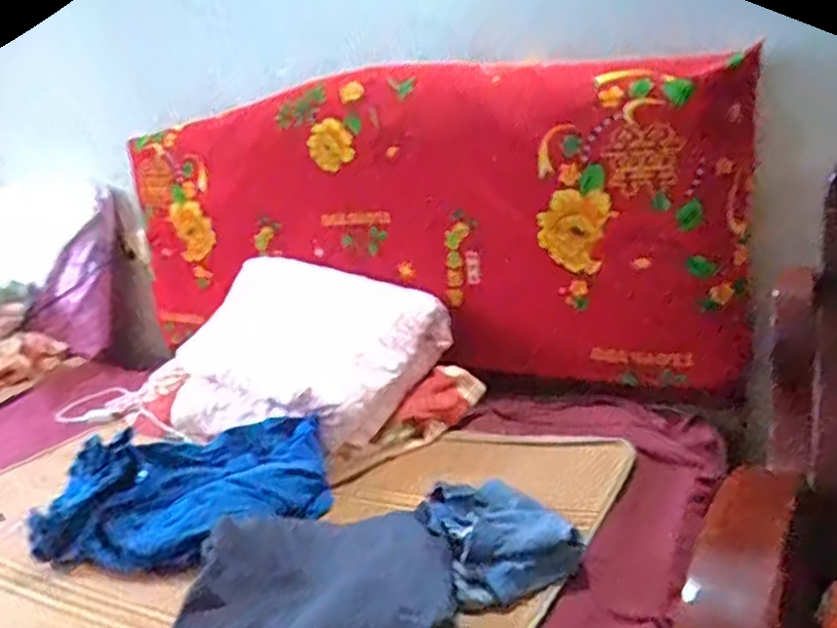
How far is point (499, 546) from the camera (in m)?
0.846
